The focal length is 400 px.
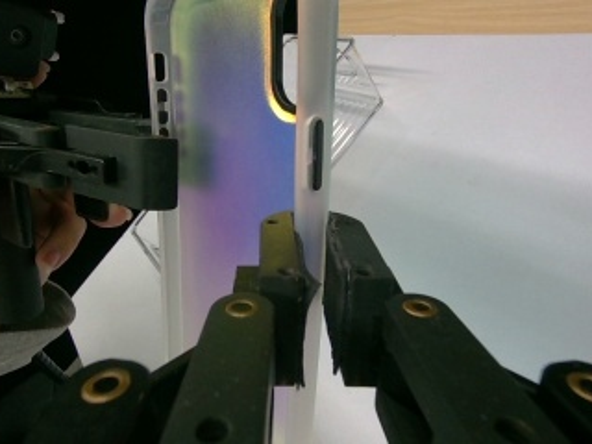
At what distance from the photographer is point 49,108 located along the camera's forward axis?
0.586 ft

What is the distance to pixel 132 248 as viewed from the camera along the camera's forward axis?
501 mm

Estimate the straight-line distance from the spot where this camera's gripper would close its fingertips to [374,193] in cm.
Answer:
23.5

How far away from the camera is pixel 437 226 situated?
29.1 centimetres

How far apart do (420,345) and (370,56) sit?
0.426 meters

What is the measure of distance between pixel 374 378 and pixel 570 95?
0.977 feet

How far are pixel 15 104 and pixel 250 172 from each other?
0.440ft

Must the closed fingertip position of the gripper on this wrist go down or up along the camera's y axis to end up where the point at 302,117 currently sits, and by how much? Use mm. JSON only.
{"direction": "up", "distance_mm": 27}

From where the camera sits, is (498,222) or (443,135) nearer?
(498,222)

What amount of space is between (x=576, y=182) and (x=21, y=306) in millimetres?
331

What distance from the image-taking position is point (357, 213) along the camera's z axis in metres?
0.336

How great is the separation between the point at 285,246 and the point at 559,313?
0.210m

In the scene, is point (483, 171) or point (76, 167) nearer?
point (76, 167)

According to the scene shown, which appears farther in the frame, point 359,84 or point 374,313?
point 359,84

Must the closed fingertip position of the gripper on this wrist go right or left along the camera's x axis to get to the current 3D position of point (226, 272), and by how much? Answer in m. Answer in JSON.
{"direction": "left", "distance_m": 0.025}

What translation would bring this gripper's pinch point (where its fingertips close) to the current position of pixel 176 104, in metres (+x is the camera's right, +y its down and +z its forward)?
(-0.038, -0.043, 0.003)

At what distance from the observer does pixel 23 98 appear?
0.172 m

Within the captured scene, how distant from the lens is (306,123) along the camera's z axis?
0.073 meters

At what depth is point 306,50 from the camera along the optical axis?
0.069 meters

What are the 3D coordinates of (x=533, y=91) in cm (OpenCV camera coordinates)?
(17.6, -9.7, 30.6)

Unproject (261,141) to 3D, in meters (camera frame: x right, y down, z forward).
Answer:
(-0.009, -0.020, 0.098)

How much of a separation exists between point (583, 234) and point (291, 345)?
0.234m

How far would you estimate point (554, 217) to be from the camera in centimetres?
25.2

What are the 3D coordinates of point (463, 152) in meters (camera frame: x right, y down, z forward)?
(0.127, -0.053, 0.311)

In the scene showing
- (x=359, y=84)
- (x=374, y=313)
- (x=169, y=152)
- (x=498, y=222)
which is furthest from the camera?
(x=359, y=84)

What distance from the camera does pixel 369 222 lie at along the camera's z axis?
325mm

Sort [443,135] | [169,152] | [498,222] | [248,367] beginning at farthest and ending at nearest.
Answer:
[443,135]
[498,222]
[169,152]
[248,367]
